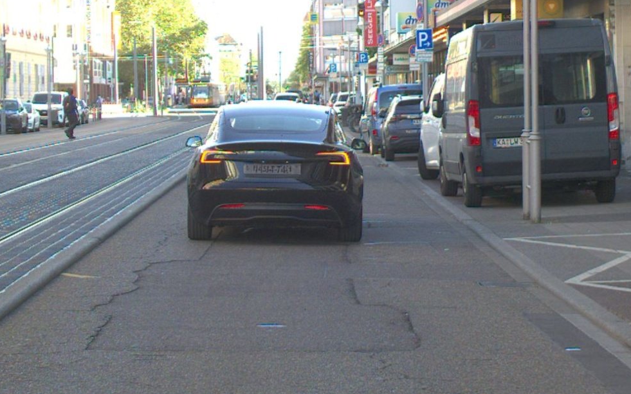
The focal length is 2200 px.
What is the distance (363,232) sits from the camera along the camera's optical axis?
22703mm

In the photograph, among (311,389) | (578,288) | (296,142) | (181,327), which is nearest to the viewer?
(311,389)

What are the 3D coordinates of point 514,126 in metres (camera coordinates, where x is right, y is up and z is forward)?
(2.61, 0.91, 28.86)

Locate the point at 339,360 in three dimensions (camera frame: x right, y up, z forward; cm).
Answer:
(13, -92, 1246)

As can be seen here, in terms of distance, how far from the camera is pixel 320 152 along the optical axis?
72.6 ft

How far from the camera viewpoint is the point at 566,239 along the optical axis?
22.3 metres

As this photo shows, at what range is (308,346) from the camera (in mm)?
13195

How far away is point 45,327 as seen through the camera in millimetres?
14222

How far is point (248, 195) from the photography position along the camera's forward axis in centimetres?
2201

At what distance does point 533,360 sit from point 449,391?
135 cm

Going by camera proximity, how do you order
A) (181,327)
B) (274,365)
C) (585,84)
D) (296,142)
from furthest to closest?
(585,84) > (296,142) > (181,327) > (274,365)

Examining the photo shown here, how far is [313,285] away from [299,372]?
18.2 ft

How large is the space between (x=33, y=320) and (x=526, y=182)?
51.9 ft

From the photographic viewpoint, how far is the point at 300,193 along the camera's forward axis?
72.3ft

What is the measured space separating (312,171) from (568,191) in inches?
386

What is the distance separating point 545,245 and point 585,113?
24.8 ft

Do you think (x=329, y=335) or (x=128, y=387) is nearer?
(x=128, y=387)

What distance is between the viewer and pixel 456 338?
1367 centimetres

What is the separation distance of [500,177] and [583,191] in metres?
2.54

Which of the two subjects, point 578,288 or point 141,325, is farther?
point 578,288

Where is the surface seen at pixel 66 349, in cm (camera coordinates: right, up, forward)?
(-148, -90, 1311)

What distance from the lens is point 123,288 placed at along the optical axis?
54.9ft

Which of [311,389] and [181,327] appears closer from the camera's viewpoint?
[311,389]
